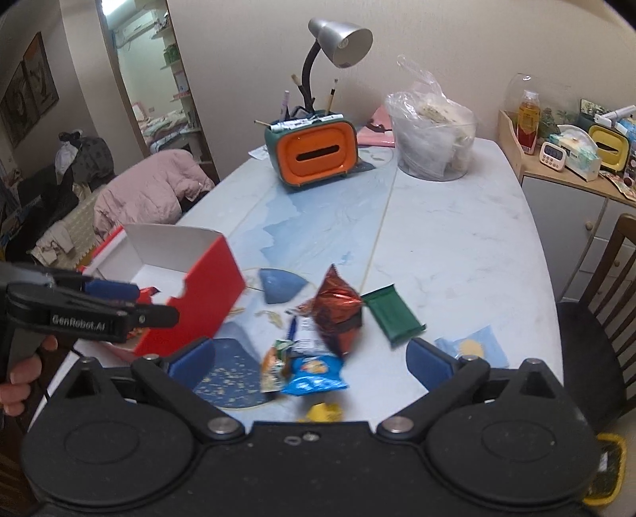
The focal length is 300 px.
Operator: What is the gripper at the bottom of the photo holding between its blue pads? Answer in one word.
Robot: Nothing
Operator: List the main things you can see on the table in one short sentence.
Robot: There are several shiny wrapped packets, an open red and white box, a desk lamp and a plastic bag.
Operator: how about the blue bag seen at (312, 372), is it farther than 480 millimetres from the camera
Answer yes or no.
Robot: No
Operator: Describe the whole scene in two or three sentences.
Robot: A white marble-look table with a blue pattern stands in a room, with a small pile of shiny wrapped packets in the middle and an open red and white box to the left. A desk lamp with an orange and green base and a clear plastic bag sit at the far end. A black gripper with blue pads is in the foreground, and a second black device is held by a hand on the left.
